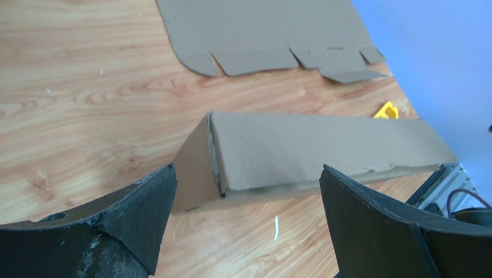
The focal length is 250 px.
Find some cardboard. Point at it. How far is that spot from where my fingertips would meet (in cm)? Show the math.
Where the fingertips would meet: at (248, 170), depth ≈ 14.9 cm
Cardboard: at (252, 157), depth ≈ 16.6 cm
Ahead = object depth − fingertip depth = 16.6 − 14.9 = 1.7 cm
Right of the fingertips ≈ 0.2 cm
Down from the fingertips ≈ -0.6 cm
Straight-line distance = √(ahead² + right² + down²) = √(1.7² + 0.2² + (-0.6)²) = 1.8 cm
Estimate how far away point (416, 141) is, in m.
0.255
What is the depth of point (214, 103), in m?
0.397
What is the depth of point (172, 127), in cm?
35.2
